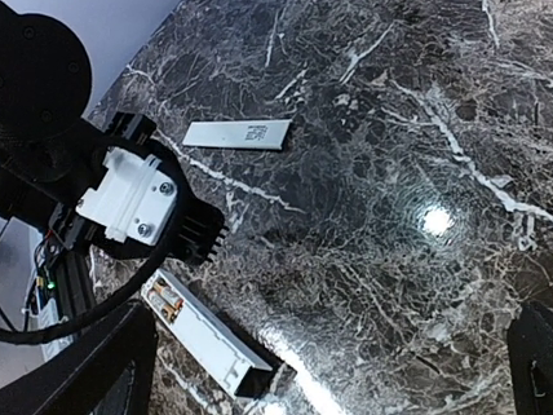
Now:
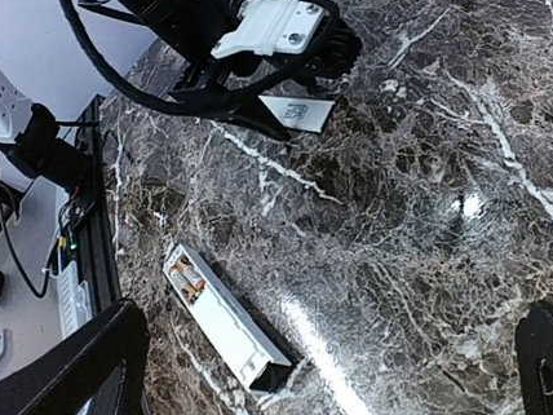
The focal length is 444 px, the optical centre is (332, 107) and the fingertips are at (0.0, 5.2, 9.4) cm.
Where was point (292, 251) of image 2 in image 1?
[263, 263]
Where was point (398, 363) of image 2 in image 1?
[373, 355]
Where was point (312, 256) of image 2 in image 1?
[282, 265]
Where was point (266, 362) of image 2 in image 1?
[248, 367]
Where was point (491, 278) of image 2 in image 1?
[452, 264]
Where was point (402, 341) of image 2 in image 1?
[375, 334]
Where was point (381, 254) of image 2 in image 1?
[347, 254]
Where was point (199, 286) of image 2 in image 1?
[177, 305]
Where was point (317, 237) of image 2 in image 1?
[285, 246]
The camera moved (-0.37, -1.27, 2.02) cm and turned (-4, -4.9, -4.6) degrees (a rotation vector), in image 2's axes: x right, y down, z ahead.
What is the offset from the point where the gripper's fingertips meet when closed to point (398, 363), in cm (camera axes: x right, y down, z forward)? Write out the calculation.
Match in image 1: (373, 355)
Lens distortion: too large to triangulate
Estimated depth: about 21.9 cm
Right of the camera: about 3.7 cm
Down from the camera: about 14.4 cm
Offset = (right, down, depth) - fingertips = (3.7, 14.4, 21.9) - (0.0, 5.2, 9.4) = (3.7, 9.2, 12.5) cm
Between the fingers? no
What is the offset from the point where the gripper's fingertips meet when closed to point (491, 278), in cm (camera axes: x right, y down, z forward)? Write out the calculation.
Match in image 1: (452, 264)
Lens distortion: too large to triangulate
Estimated depth: about 21.9 cm
Right of the camera: about 8.7 cm
Down from the camera: about 9.3 cm
Offset = (right, down, depth) - fingertips = (8.7, 9.3, 21.9) - (0.0, 5.2, 9.4) = (8.7, 4.1, 12.5) cm
Between the fingers? no
